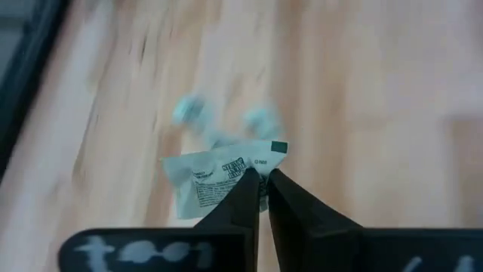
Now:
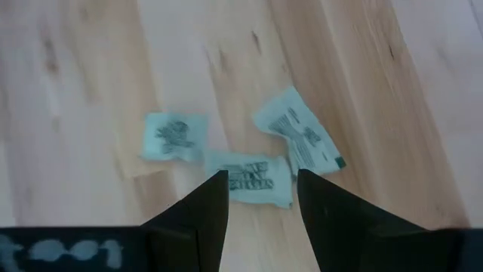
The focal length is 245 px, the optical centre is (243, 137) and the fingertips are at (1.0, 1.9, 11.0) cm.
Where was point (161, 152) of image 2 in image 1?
[182, 119]
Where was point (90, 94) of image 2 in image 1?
[155, 77]
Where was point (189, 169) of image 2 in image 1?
[193, 134]
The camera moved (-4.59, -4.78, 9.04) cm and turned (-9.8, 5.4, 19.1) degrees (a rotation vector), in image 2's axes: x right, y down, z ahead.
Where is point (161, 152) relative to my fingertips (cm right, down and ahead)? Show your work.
Match in image 1: (182, 119)
Lens distortion: small
Without the rotation = (182, 119) rotated by (9.8, -5.4, -19.1) degrees = (146, 102)
Parallax in y = 102 - 152 = -50 px
Pixels from centre = 102 - 137 = -35 px
Depth = (focal length * move down - pixels from centre * move ahead) / parallax = (245 * (-4.78) - (-35) * 9.04) / (-50) = (-1171.1 - (-316.4)) / (-50) = -854.7 / (-50) = 17.1 cm
Right of the camera = (x - centre x) * depth / focal length = (161 - 243) * 17.1 / 245 = -5.7 cm
Down from the camera = (y - centre y) * depth / focal length = (152 - 137) * 17.1 / 245 = 1.0 cm
From the fingertips = (right, down, depth) - fingertips = (-5.7, 1.0, 17.1) - (1.0, 1.9, 11.0) = (-6.7, -0.9, 6.1) cm
Is that point where the fingertips would close? no
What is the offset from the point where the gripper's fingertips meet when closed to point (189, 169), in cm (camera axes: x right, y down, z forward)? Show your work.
Match in image 1: (193, 134)
Lens distortion: small
Without the rotation = (193, 134) rotated by (9.8, -5.4, -19.1) degrees = (163, 113)
Parallax in y = 113 - 169 = -56 px
Pixels from centre = 113 - 137 = -24 px
Depth = (focal length * move down - pixels from centre * move ahead) / parallax = (245 * (-4.78) - (-24) * 9.04) / (-56) = (-1171.1 - (-216.96)) / (-56) = -954.14 / (-56) = 17.0 cm
Right of the camera = (x - centre x) * depth / focal length = (189 - 243) * 17.0 / 245 = -3.7 cm
Down from the camera = (y - centre y) * depth / focal length = (169 - 137) * 17.0 / 245 = 2.2 cm
From the fingertips = (right, down, depth) - fingertips = (-3.7, 2.2, 17.0) - (1.0, 1.9, 11.0) = (-4.7, 0.3, 6.0) cm
Is that point where the fingertips would close? no
